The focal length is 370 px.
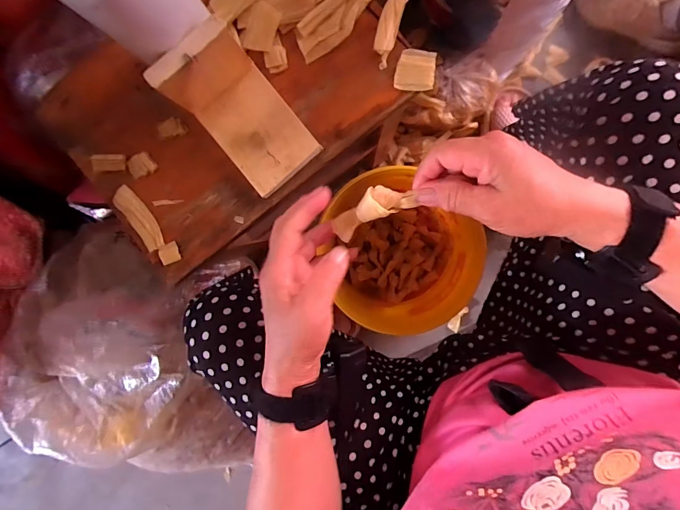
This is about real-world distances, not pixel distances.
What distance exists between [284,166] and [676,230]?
303 mm

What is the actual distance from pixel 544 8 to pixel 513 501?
69.5 centimetres

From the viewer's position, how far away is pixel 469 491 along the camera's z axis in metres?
0.25

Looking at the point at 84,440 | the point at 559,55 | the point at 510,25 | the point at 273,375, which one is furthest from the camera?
the point at 559,55

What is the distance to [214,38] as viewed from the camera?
301 millimetres

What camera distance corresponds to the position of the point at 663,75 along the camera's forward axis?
0.30m

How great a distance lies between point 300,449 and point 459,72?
671mm

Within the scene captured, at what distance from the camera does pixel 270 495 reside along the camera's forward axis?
288 mm

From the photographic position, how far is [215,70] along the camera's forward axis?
329mm

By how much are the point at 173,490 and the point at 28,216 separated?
701 mm

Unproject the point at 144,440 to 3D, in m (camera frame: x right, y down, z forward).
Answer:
(-0.259, 0.246, 0.493)

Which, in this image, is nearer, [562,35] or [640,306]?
[640,306]

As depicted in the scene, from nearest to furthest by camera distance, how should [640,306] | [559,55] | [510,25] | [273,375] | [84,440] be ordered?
[273,375]
[640,306]
[84,440]
[510,25]
[559,55]

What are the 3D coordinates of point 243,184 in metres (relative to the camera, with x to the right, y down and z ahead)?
(-0.097, -0.071, 0.373)

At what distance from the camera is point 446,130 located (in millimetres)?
741

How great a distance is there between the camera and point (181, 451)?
2.002 ft

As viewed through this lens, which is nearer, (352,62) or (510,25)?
(352,62)

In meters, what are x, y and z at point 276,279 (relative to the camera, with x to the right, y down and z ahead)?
(-0.049, 0.019, 0.287)

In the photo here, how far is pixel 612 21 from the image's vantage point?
0.69 metres

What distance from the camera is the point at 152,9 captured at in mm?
263

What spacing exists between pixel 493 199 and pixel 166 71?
0.28 m

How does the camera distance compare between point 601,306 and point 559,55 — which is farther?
point 559,55

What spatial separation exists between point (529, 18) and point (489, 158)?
20.86 inches
